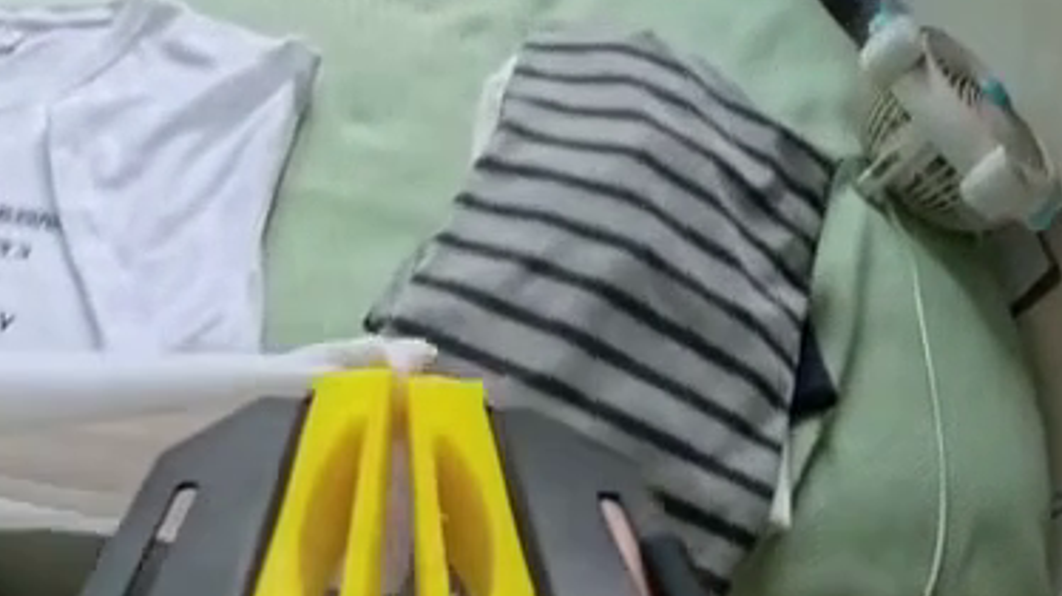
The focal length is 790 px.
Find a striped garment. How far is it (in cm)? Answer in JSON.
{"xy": [628, 251], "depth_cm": 51.3}
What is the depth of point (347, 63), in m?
0.637
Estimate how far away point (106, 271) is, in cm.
48.6
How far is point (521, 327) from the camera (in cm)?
49.5
